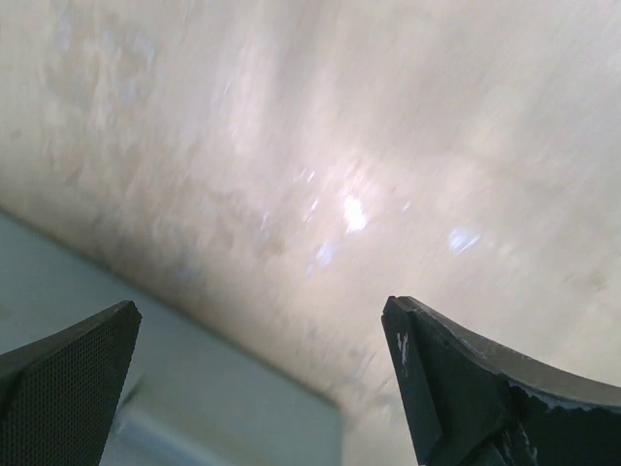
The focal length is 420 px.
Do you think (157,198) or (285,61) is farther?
(157,198)

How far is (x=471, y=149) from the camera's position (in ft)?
0.82

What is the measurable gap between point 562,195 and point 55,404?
0.876ft

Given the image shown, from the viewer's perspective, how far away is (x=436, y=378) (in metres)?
0.11

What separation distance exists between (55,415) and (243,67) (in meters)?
0.22

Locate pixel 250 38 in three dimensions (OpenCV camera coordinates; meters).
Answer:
(-0.036, -0.116, 0.247)

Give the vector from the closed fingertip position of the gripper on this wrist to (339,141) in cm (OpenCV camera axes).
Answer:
(3.3, -8.3, 11.5)

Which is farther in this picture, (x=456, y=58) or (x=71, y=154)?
(x=71, y=154)

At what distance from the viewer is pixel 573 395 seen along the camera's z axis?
0.07 m

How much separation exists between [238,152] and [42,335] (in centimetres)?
17.0

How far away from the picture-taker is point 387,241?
0.934 feet

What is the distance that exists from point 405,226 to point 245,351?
17.4 cm

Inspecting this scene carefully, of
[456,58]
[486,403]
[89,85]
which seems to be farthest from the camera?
[89,85]

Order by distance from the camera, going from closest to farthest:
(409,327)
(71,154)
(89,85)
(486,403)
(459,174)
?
(486,403) → (409,327) → (459,174) → (89,85) → (71,154)

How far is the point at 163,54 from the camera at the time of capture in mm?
261

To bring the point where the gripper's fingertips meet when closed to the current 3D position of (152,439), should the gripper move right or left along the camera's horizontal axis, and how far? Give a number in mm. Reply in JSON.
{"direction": "left", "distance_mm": 79}

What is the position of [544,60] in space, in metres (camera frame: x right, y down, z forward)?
(0.123, -0.090, 0.224)

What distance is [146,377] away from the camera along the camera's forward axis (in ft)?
0.88

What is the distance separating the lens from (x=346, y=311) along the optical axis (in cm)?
31.5

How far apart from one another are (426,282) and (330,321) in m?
0.08

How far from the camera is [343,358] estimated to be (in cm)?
33.5

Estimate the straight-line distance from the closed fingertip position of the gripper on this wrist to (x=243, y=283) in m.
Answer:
0.18

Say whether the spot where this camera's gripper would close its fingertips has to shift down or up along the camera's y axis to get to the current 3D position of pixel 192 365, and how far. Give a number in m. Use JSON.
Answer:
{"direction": "down", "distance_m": 0.071}

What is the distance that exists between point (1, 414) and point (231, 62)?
23.1 centimetres

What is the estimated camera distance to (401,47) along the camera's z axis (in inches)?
9.20

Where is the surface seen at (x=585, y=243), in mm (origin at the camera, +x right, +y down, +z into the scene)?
(167, 6, 259)

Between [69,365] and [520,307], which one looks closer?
[69,365]
